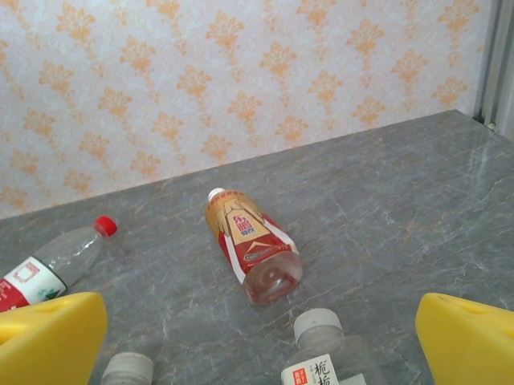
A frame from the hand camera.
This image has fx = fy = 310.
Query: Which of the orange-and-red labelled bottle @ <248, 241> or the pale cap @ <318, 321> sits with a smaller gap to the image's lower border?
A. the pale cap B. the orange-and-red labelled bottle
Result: A. the pale cap
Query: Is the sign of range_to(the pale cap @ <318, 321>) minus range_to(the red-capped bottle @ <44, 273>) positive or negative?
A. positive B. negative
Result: B. negative
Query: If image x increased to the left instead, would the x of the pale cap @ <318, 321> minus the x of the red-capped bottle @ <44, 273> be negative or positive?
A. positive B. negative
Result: B. negative
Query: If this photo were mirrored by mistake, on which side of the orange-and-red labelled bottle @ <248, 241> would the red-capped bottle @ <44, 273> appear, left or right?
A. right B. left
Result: A. right
